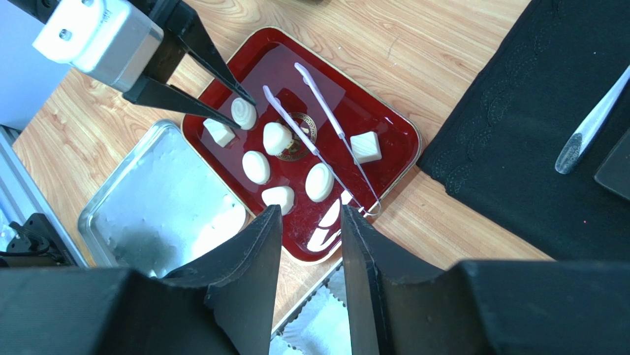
* **foreground pick, the spot at pixel column 132, row 127 vs the spot at pixel column 309, row 200:** spot at pixel column 309, row 200
* **depth of the spot at pixel column 77, row 245 (meters):** 0.41
* **the spot at pixel column 415, row 127 depth from viewpoint (meters):** 0.29
* **nearer the camera, the spot at pixel column 553, row 114 or the spot at pixel column 165, row 230:** spot at pixel column 553, row 114
